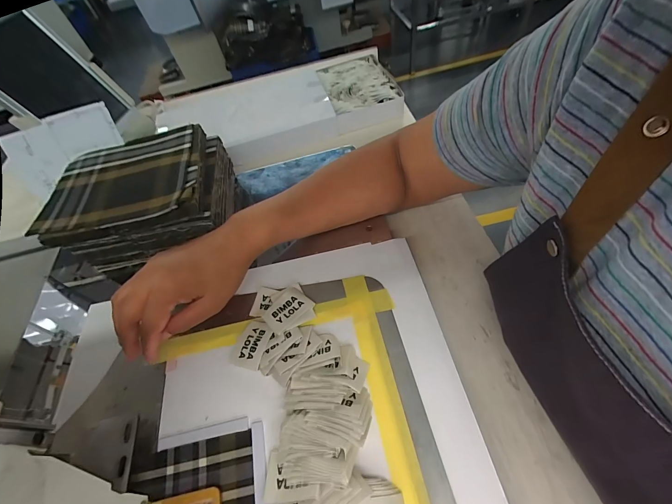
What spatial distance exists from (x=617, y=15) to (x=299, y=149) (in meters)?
0.426

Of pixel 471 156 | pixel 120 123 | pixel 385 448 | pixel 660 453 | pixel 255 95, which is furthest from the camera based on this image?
pixel 255 95

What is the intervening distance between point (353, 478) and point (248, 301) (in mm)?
200

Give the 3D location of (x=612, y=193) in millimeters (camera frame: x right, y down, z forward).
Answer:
(166, -35, 187)

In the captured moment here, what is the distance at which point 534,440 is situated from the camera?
10.25 inches

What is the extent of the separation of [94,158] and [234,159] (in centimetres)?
18.7

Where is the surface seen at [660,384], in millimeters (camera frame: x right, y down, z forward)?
(178, 73, 170)

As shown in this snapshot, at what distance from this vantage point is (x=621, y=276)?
0.598 feet

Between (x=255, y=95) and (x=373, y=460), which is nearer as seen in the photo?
(x=373, y=460)

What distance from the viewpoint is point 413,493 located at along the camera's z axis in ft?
0.769

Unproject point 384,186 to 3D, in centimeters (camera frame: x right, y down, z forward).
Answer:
(5.5, -7.5, 35.4)

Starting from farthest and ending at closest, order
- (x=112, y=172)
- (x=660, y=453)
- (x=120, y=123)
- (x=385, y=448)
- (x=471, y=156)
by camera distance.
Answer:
(x=120, y=123), (x=112, y=172), (x=471, y=156), (x=385, y=448), (x=660, y=453)

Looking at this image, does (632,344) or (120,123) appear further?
(120,123)

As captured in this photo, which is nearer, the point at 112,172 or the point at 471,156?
the point at 471,156

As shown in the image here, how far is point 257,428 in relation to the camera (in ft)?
0.902

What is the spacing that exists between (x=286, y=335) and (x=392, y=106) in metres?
0.419

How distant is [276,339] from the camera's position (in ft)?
1.001

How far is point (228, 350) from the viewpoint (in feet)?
1.054

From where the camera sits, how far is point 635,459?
161 millimetres

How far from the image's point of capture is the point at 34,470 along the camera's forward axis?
12.6 centimetres

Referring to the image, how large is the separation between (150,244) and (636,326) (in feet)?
1.380

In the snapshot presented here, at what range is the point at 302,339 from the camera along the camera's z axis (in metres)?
0.298

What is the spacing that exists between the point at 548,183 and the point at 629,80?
68 mm
